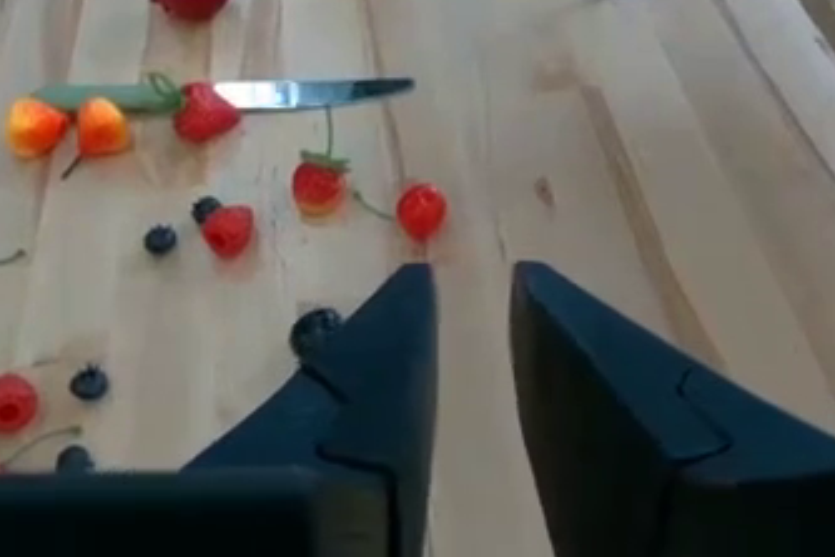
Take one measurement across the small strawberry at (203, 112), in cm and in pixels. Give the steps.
True size ≈ 3.3 cm
Opposite edges: (176, 112), (239, 112)
Size in pixels = 239 − 176 = 63 px
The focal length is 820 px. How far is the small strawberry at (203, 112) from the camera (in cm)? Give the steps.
Depth = focal length × true size ÷ size in pixels = 820 × 3.3 ÷ 63 = 43.0 cm
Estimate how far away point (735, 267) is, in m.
0.376
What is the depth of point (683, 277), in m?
0.375
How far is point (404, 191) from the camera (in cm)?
41.6
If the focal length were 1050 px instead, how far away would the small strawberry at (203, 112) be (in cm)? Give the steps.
Depth = focal length × true size ÷ size in pixels = 1050 × 3.3 ÷ 63 = 55.0 cm
